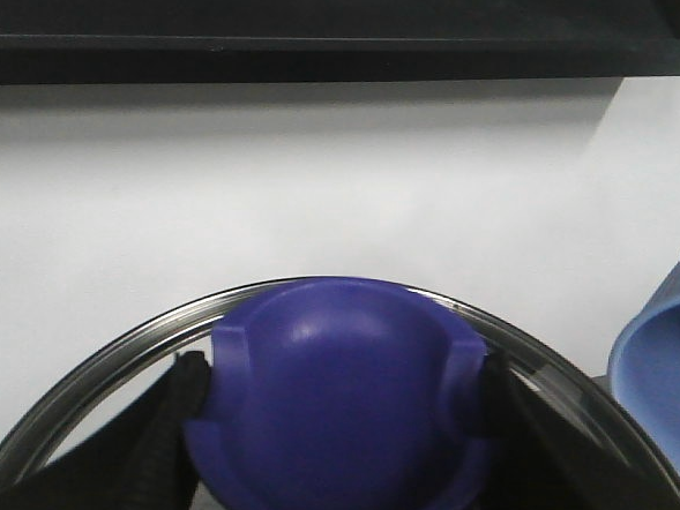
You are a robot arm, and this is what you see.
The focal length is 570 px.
Q: I wonder if the surface at x=125, y=249 is further away from the camera than the surface at x=667, y=249.
A: Nope
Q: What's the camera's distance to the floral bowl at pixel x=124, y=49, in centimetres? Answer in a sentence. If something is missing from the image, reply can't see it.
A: can't see it
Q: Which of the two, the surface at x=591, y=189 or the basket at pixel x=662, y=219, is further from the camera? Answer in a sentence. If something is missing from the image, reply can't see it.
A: can't see it
Q: Where in the image do you see a purple knob, and how far from the camera (in centimetres)? If something is missing from the image, reply can't see it.
A: x=343, y=405, 12.1 cm
